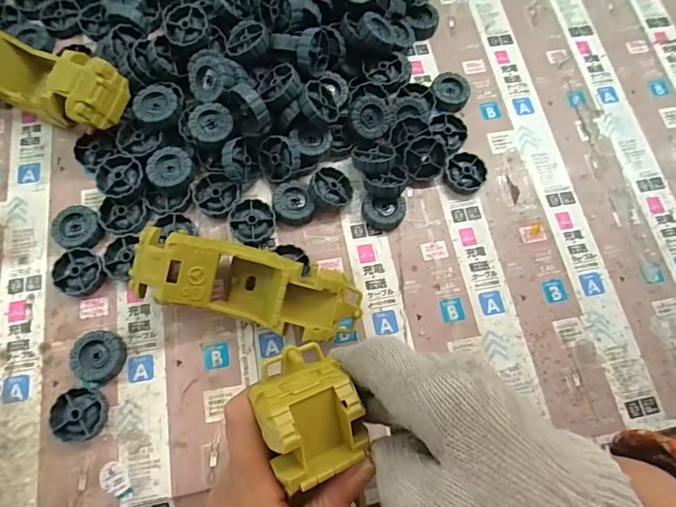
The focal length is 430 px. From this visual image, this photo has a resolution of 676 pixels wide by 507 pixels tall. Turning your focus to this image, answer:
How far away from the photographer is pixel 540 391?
354 millimetres

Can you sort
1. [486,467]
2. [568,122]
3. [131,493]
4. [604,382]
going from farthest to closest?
[568,122]
[604,382]
[131,493]
[486,467]

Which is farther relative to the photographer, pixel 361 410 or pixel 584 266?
pixel 584 266

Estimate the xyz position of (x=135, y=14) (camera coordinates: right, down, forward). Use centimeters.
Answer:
(-19.2, -22.7, 41.0)

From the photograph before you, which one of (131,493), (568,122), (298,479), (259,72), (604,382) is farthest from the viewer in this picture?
(568,122)

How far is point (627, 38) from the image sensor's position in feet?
1.561

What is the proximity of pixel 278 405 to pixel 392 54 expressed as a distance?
1.149 ft

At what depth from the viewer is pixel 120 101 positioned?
0.370 metres

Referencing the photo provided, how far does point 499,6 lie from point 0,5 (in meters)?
0.525

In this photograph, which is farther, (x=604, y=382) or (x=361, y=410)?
(x=604, y=382)

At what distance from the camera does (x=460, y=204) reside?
40.3 centimetres

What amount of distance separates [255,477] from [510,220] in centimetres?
30.9

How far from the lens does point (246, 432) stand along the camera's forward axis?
226mm

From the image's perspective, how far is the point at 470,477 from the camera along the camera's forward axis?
0.186 metres

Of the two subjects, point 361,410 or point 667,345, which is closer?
point 361,410

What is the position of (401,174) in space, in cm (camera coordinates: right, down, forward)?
(5.8, -7.2, 39.5)

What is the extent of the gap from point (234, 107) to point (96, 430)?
280 millimetres

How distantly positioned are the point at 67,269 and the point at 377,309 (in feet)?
0.848

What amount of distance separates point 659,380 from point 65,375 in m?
0.484

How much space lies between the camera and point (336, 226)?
0.387 metres

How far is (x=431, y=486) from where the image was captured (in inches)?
7.51

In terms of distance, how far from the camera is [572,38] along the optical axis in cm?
47.2

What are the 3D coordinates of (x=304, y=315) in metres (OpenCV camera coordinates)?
(-0.024, 0.044, 0.308)
